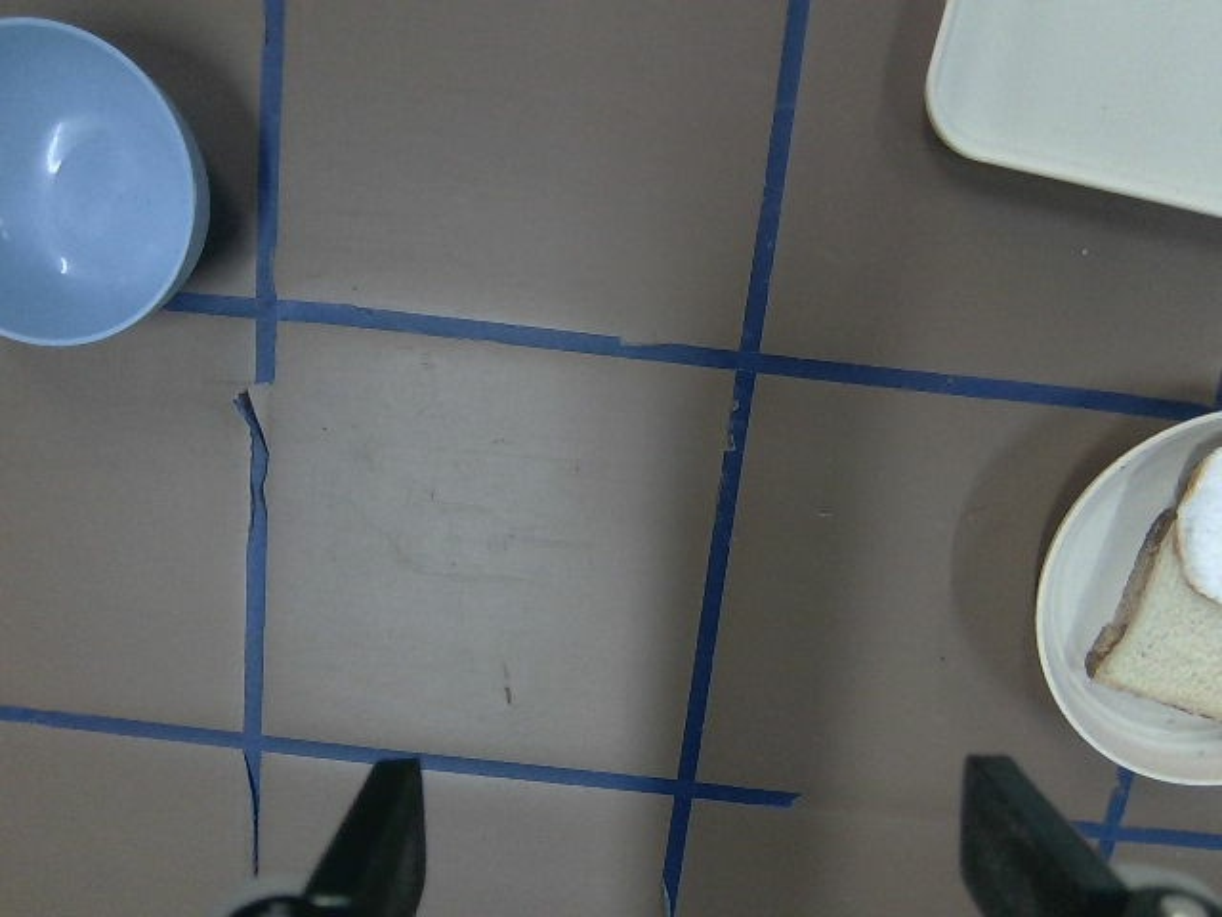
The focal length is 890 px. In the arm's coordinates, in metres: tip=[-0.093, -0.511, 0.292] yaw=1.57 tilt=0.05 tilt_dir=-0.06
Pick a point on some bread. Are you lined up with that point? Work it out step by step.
Bread: pixel (1159, 648)
Where the gripper would land: (646, 478)
Error right in the image ~ 0.260 m
Error up in the image ~ -0.091 m
Image right, in the arm's axes = (cos(yaw), sin(yaw)) = (cos(1.57), sin(1.57)) = (0.001, 1.000)
Image up, in the arm's axes = (-sin(yaw), cos(yaw)) = (-1.000, 0.001)
Move = error right * image right + error up * image up = 0.260 * (0.001, 1.000) + (-0.091) * (-1.000, 0.001) = (0.091, 0.260) m
Target = tip + move = (-0.093, -0.511) + (0.091, 0.260) = (-0.002, -0.251) m
Distance to move = sqrt(0.091**2 + 0.260**2) = 0.275 m
Lined up (within 0.02 m)? 0.275 >= 0.02, so no
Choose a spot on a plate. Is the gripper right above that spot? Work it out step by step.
Plate: pixel (1173, 746)
Where the gripper would land: (646, 478)
Error right in the image ~ 0.279 m
Error up in the image ~ -0.150 m
Image right, in the arm's axes = (cos(yaw), sin(yaw)) = (cos(1.57), sin(1.57)) = (0.001, 1.000)
Image up, in the arm's axes = (-sin(yaw), cos(yaw)) = (-1.000, 0.001)
Move = error right * image right + error up * image up = 0.279 * (0.001, 1.000) + (-0.150) * (-1.000, 0.001) = (0.150, 0.279) m
Target = tip + move = (-0.093, -0.511) + (0.150, 0.279) = (0.057, -0.232) m
Distance to move = sqrt(0.150**2 + 0.279**2) = 0.317 m
Lined up (within 0.02 m)? 0.317 >= 0.02, so no
